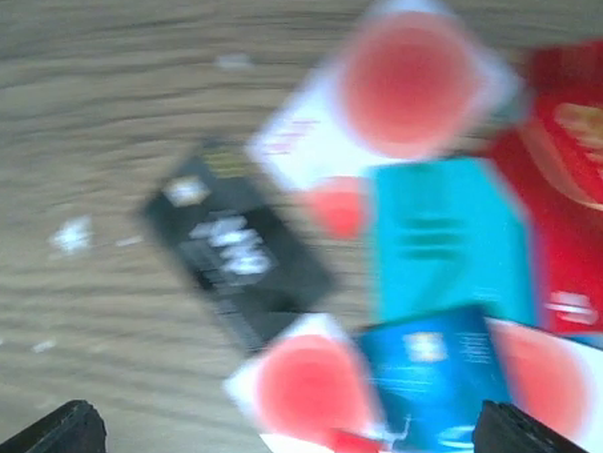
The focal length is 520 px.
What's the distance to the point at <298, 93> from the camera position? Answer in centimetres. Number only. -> 20.9
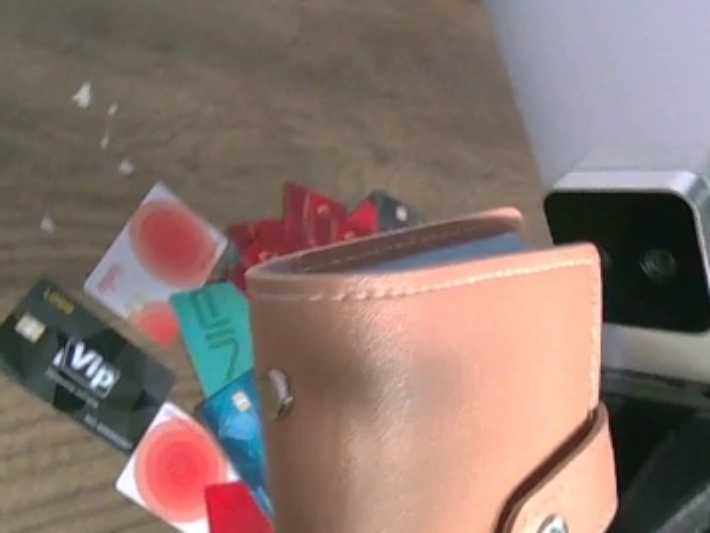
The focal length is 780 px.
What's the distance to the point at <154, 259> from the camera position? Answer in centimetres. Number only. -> 45.5
